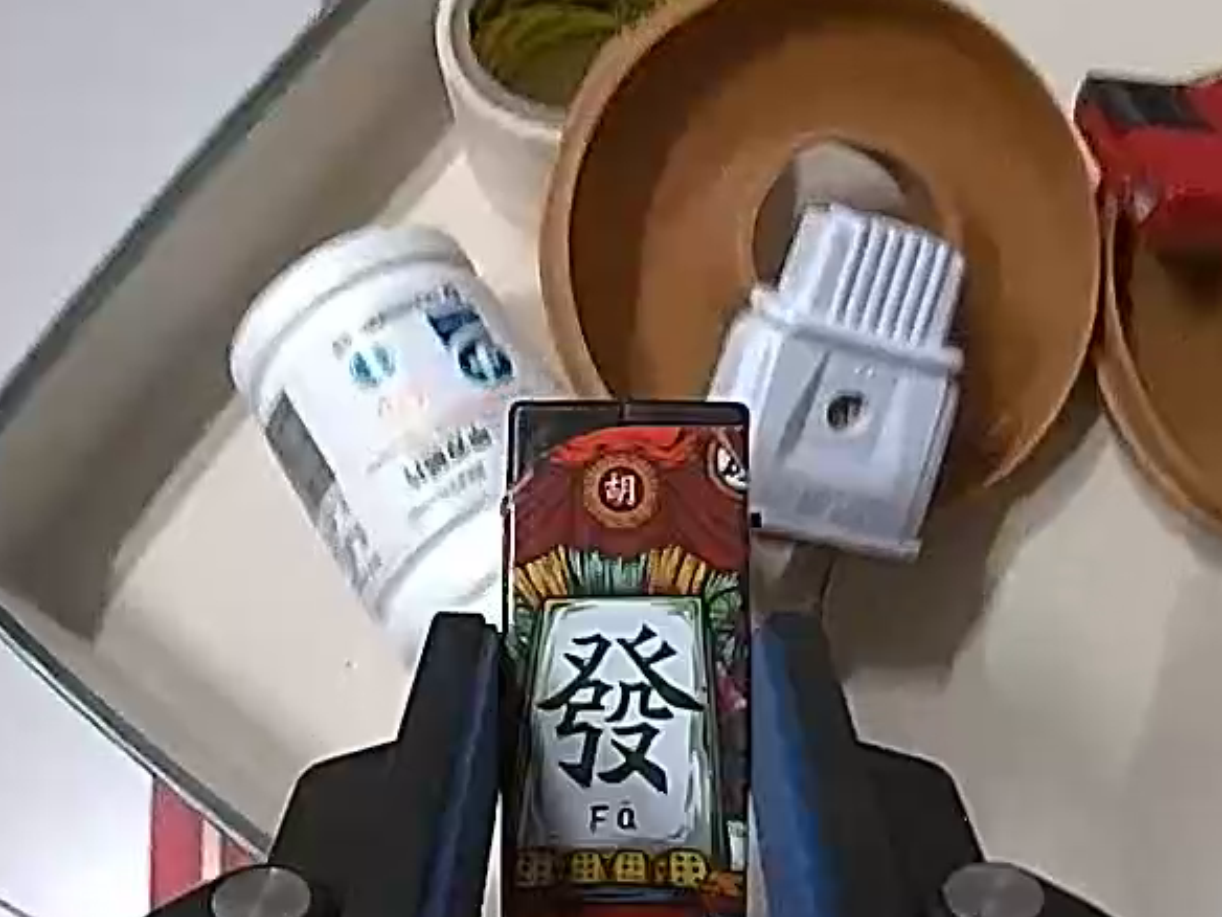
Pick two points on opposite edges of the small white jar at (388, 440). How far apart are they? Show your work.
True size ~ 3.5 cm
Endpoints: (299, 498), (524, 352)
Size in pixels = sqrt((524 - 299)**2 + (498 - 352)**2) = 268 px
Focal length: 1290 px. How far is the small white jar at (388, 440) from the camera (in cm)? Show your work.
Distance from the camera = focal length * true size / size in pixels = 1290 * 3.5 / 268 = 16.8 cm
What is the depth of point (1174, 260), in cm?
19.0
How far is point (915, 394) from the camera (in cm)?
16.0
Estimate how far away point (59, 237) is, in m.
0.71
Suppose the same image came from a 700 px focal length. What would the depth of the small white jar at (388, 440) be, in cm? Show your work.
Distance from the camera = focal length * true size / size in pixels = 700 * 3.5 / 268 = 9.1 cm
